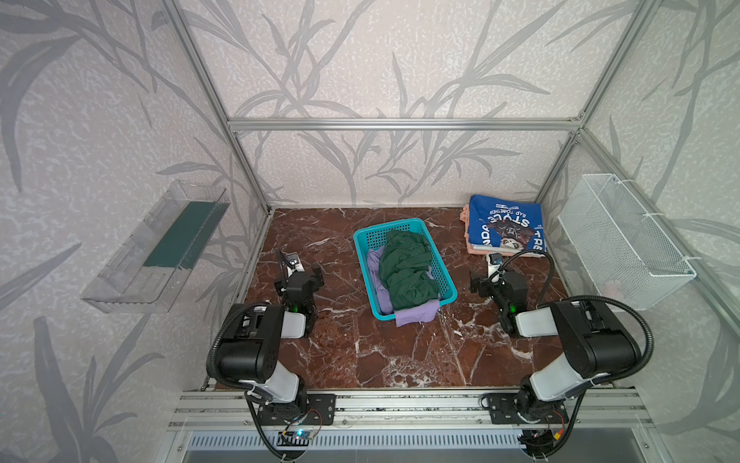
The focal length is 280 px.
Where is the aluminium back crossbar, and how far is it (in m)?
(549, 124), 0.961 m
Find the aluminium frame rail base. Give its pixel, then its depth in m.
(229, 410), 0.759 m
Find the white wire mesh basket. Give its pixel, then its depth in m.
(628, 269), 0.783 m
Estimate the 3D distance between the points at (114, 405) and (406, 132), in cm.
105.2
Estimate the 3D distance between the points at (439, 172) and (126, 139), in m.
0.951
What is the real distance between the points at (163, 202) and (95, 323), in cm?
29.9
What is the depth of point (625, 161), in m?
0.825
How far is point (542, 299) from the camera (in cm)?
71.0
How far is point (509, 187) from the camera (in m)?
1.221
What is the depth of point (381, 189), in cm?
121.9
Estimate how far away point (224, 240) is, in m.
0.998
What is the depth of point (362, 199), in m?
1.262
